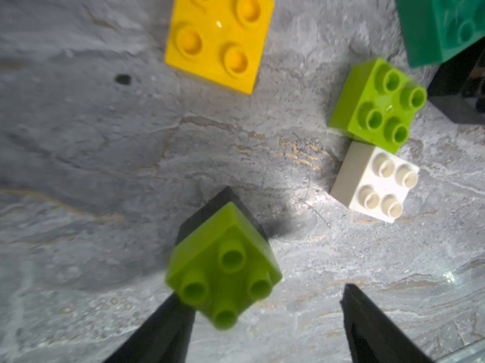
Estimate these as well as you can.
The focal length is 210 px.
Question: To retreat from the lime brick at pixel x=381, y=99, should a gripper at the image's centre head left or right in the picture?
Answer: left

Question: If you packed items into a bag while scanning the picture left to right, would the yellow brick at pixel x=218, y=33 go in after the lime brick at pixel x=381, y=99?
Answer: no

